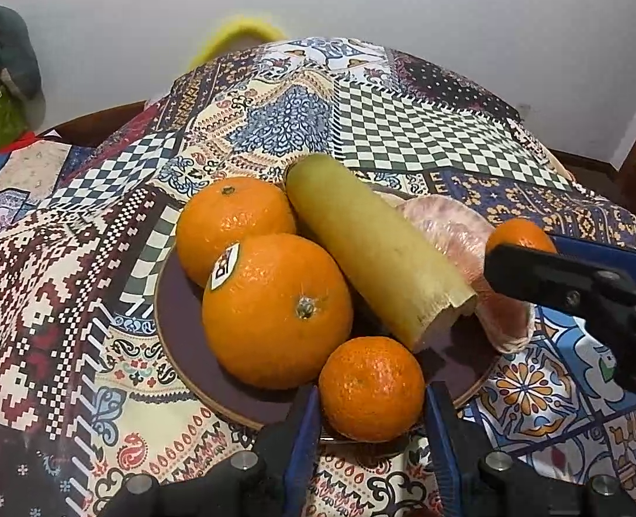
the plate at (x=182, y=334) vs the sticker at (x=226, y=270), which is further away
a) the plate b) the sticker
a
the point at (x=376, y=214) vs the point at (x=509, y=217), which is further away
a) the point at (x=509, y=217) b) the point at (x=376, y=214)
a
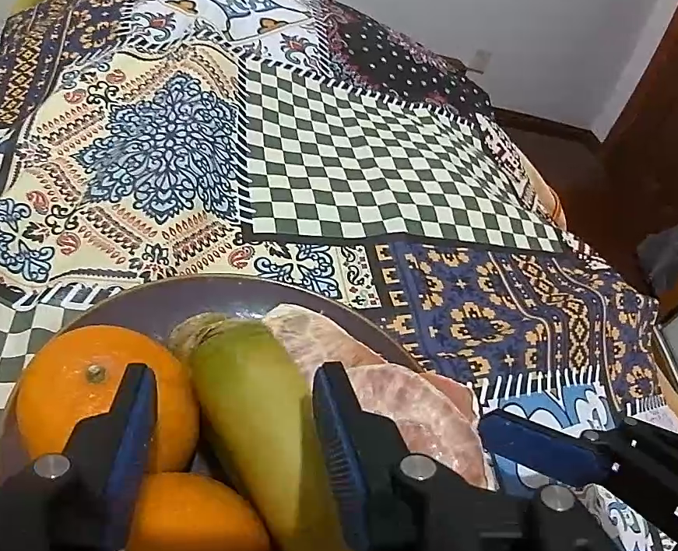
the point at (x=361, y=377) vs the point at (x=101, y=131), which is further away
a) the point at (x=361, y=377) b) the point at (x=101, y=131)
b
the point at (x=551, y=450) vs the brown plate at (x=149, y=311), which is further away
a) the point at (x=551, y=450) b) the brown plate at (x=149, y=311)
b
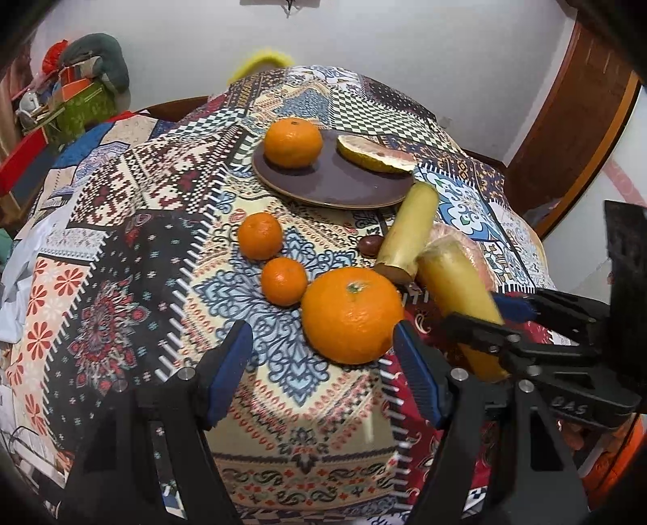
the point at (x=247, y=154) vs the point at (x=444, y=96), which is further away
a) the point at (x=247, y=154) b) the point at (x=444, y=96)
b
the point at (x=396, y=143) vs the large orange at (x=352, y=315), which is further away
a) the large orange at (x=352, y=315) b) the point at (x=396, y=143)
b
